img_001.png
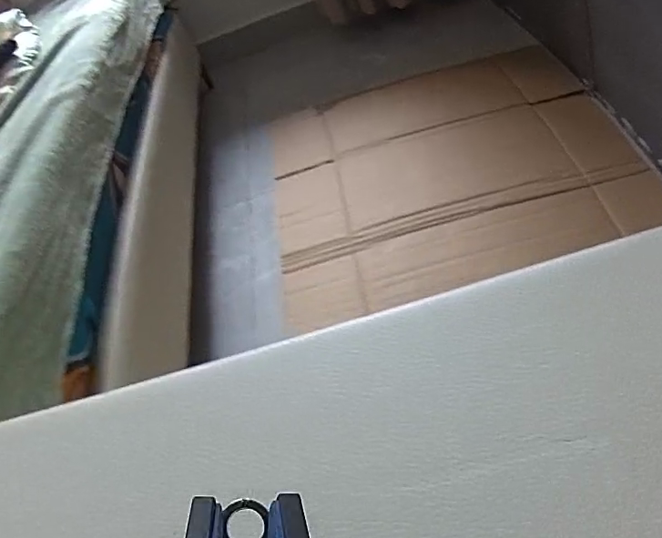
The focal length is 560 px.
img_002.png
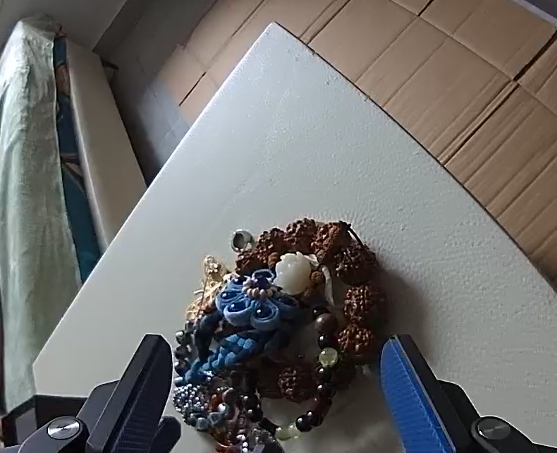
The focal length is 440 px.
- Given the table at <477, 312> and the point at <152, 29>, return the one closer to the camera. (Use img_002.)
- The table at <477, 312>, by the look of it.
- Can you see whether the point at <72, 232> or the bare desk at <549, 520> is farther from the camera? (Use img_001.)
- The point at <72, 232> is the more distant one.
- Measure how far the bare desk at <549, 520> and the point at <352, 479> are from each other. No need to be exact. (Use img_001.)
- 79 mm or so.
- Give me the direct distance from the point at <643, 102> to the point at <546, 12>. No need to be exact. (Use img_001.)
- It comes to 372 mm.
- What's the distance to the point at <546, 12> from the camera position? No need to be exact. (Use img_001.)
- The point at <546, 12> sits about 1066 mm away.
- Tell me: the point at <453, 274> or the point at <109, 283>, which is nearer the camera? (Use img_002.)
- It's the point at <453, 274>.
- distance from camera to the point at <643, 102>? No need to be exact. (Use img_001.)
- Looks like 811 mm.
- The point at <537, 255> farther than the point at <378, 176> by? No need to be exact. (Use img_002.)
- Around 310 mm deeper.
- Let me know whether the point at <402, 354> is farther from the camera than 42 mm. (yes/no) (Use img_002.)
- yes
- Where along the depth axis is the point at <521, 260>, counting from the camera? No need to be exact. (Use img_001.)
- That's 810 mm.
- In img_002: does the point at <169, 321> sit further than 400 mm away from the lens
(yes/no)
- no
